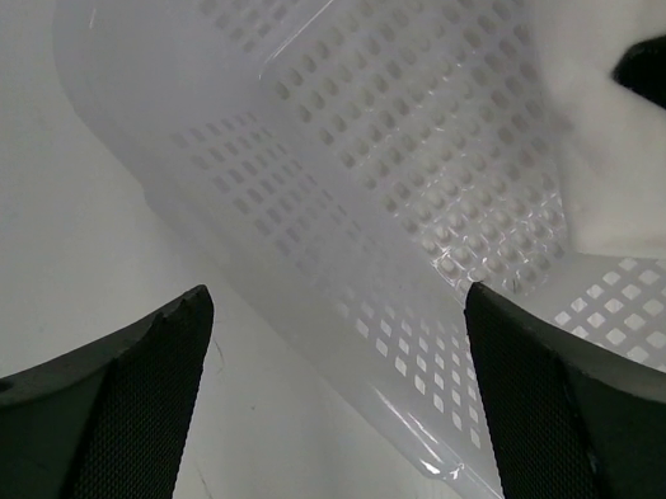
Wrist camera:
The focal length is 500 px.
- hey which is further back, the spot at column 221, row 311 or the spot at column 642, row 399
- It would be the spot at column 221, row 311.
- ok so the spot at column 6, row 249 and the spot at column 603, row 238, which one is further away from the camera in this shot
- It's the spot at column 6, row 249.
- How far is the spot at column 84, row 312 from where the picture was taken, in centimeters?
- 27.7 centimeters.
- distance from camera to the spot at column 159, row 431, in centimeters?
- Maybe 10.8 centimeters.
- Distance of the spot at column 126, row 427 from the lens, in centimeters?
- Estimated at 9.2 centimeters.
- Quick check: how far is the spot at column 221, row 311 from the spot at column 84, row 312, in centimeters?
- About 7.8 centimeters apart.
